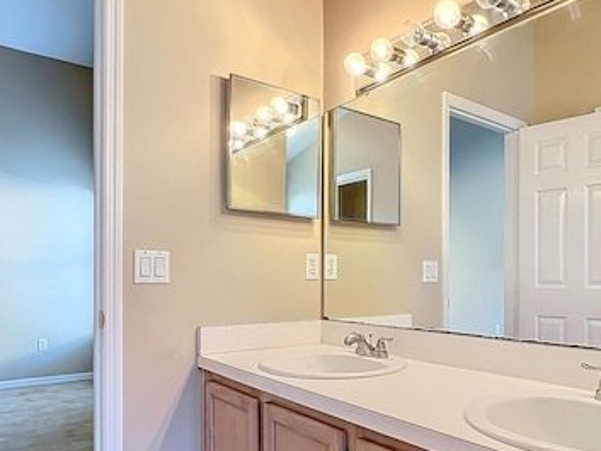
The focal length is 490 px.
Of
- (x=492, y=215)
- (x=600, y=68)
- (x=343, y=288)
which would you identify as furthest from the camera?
(x=343, y=288)

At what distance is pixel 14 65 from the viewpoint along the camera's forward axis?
5.15 metres

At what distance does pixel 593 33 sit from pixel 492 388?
3.22 feet

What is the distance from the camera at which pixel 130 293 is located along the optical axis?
1713 millimetres

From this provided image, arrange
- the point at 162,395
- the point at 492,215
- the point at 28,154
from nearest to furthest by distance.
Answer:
the point at 492,215, the point at 162,395, the point at 28,154

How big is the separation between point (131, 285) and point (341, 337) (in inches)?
32.3

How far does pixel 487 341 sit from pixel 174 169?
1.23m

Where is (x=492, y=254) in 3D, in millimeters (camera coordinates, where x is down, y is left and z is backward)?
(93, -610, -1459)

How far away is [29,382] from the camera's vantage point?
4.95 metres

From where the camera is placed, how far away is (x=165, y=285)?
178 cm

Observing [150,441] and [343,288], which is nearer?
[150,441]

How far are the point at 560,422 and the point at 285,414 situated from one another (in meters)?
0.71

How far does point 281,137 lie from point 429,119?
0.64m

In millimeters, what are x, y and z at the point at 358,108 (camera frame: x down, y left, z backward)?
(-476, -255, -2069)

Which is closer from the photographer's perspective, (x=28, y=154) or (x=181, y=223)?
(x=181, y=223)

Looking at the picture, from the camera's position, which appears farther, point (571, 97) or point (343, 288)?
point (343, 288)

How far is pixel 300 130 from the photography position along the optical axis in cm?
218

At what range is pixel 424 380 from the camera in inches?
51.1

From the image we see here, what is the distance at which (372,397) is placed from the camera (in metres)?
1.11

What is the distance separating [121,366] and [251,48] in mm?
1303

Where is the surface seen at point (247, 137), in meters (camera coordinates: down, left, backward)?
(-0.33, 0.19, -2.01)

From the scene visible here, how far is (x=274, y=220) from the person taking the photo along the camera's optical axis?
2062mm

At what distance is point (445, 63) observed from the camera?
171 cm
